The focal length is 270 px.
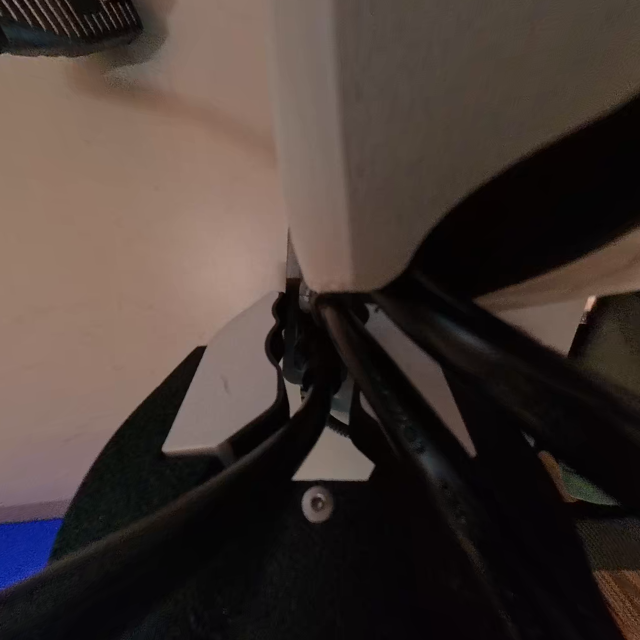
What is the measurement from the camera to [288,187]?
0.103 ft

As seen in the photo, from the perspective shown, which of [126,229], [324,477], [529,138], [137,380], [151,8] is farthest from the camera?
[324,477]

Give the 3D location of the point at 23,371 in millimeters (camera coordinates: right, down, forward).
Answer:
(-200, 34, 181)

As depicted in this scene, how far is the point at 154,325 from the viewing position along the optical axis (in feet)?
0.56

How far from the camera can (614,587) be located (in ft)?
1.55

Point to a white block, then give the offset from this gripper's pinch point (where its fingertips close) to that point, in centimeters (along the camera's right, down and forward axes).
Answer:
(346, 138), offset (0.3, -0.4, -12.2)

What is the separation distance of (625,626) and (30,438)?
0.85m

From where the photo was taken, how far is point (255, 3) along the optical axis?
0.370ft

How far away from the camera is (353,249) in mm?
31

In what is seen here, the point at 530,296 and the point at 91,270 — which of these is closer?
the point at 530,296

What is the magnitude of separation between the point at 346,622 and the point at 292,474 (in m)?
0.03

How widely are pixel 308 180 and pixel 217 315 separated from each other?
154 mm

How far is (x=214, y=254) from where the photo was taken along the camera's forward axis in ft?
0.50

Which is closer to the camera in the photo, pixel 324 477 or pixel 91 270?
pixel 91 270

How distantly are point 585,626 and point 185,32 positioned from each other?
20.9cm

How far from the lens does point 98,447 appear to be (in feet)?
0.68

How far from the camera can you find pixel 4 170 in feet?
0.44

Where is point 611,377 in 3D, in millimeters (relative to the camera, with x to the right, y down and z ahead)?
(212, 42, 196)
